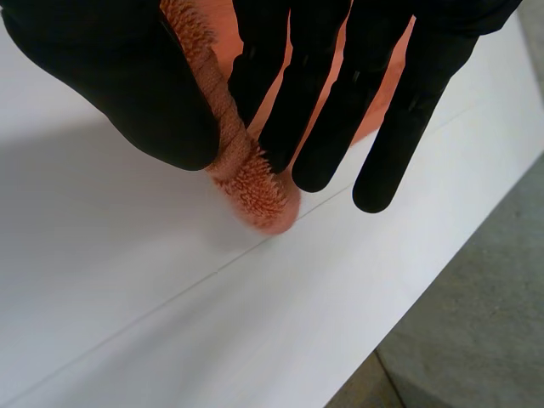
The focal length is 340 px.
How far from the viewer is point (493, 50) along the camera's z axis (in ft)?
1.63

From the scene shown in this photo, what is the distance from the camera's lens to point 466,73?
0.45 m

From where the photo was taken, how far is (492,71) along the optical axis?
49.4cm

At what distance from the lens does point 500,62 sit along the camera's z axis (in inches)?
19.85
